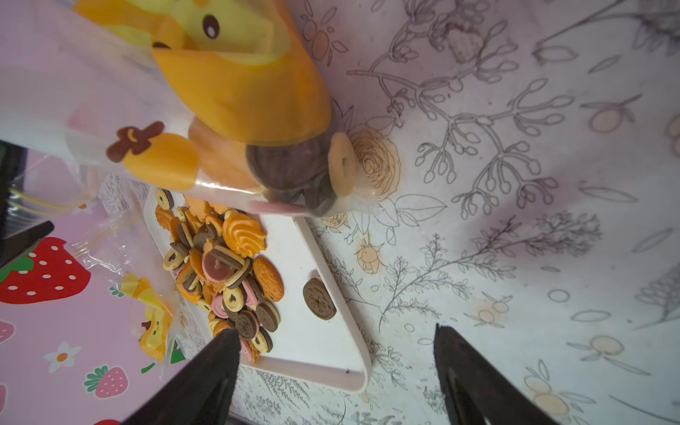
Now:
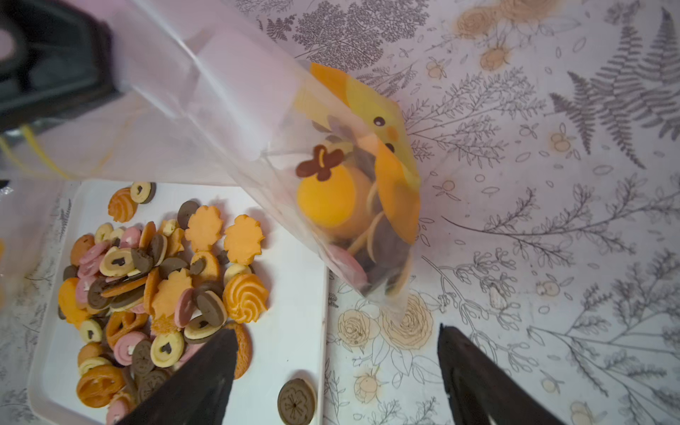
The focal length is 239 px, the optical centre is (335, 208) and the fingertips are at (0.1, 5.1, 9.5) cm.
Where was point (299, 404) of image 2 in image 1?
[319, 299]
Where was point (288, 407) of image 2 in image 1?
[314, 305]
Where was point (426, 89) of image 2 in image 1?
out of view
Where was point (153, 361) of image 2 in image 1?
[230, 310]
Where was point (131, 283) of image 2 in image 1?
[186, 267]
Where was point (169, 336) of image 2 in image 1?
[226, 290]
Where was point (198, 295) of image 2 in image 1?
[212, 253]
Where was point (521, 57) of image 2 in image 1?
out of view
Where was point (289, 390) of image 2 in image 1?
[307, 291]
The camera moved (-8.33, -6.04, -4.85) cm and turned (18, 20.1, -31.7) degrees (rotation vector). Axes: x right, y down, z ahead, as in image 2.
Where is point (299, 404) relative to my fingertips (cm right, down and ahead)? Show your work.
In image 1: (319, 299)
Lens distortion: small
With the camera's turn undone = (319, 299) rotated by (-18, -20.1, 31.7) degrees = (130, 359)
Shift in x = 130 − 299 = -169 px
Pixels from centre = 130 − 335 = -205 px
Depth = (focal length × move right − pixels from centre × move ahead) ÷ shift = (239 × (-8.33) − (-205) × (-4.85)) ÷ (-169) = (-1990.87 − 994.25) ÷ (-169) = -2985.12 ÷ (-169) = 17.7 cm
Right of the camera ≈ -2.7 cm
Down from the camera ≈ 13.6 cm
From the fingertips = (right, down, depth) − fingertips = (-2.7, 13.6, 17.7) − (0.1, 5.1, 9.5) = (-2.8, 8.5, 8.2) cm
Is that point where the fingertips would close? no
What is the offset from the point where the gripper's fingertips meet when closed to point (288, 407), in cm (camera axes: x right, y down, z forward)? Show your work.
In image 1: (314, 305)
Lens distortion: small
With the camera's turn undone = (314, 305) rotated by (-18, -20.1, 31.7) degrees = (116, 365)
Shift in x = 116 − 288 = -172 px
Pixels from centre = 116 − 335 = -219 px
Depth = (focal length × move right − pixels from centre × move ahead) ÷ shift = (239 × (-8.33) − (-219) × (-4.85)) ÷ (-172) = (-1990.87 − 1062.15) ÷ (-172) = -3053.02 ÷ (-172) = 17.8 cm
Right of the camera ≈ -3.5 cm
Down from the camera ≈ 13.9 cm
From the fingertips = (right, down, depth) − fingertips = (-3.5, 13.9, 17.8) − (0.1, 5.1, 9.5) = (-3.6, 8.8, 8.3) cm
Is that point where the fingertips would close? no
